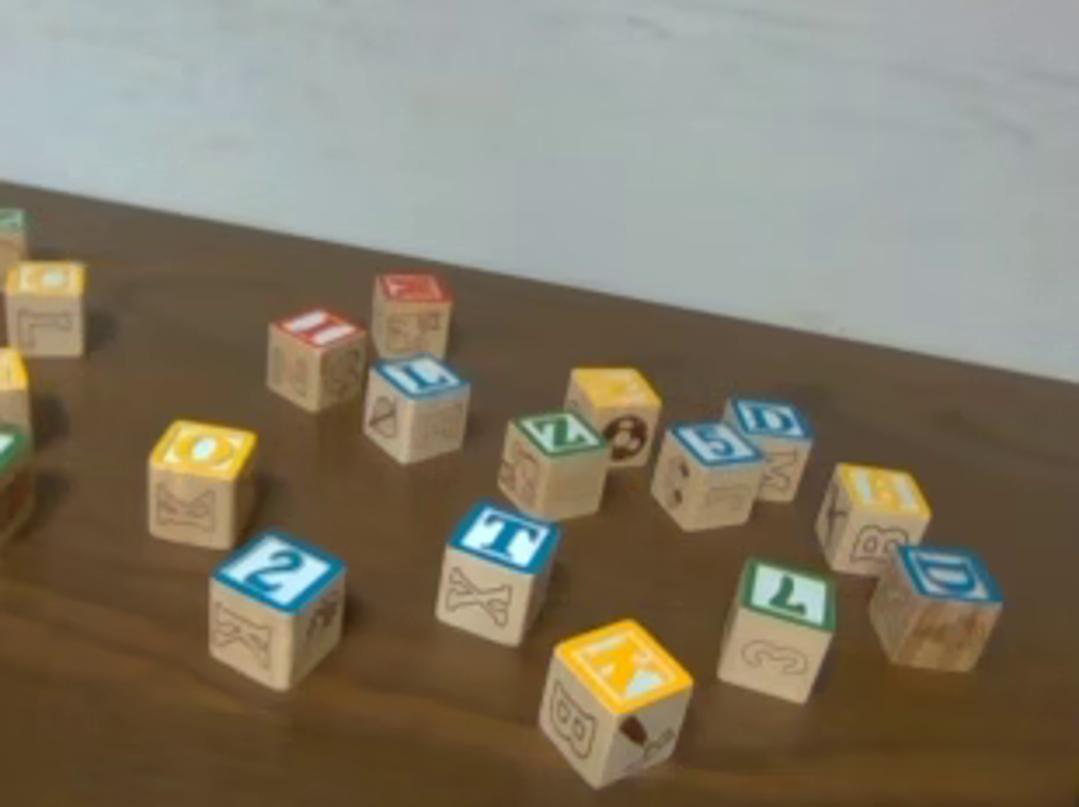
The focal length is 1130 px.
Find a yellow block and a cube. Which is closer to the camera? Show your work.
Yellow block: at (621, 659), depth ≈ 31.5 cm
Cube: at (495, 572), depth ≈ 35.0 cm
Comparison: 31.5 < 35.0
Closer: yellow block
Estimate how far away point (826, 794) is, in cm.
32.7
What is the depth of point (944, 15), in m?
0.523
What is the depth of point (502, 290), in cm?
59.7
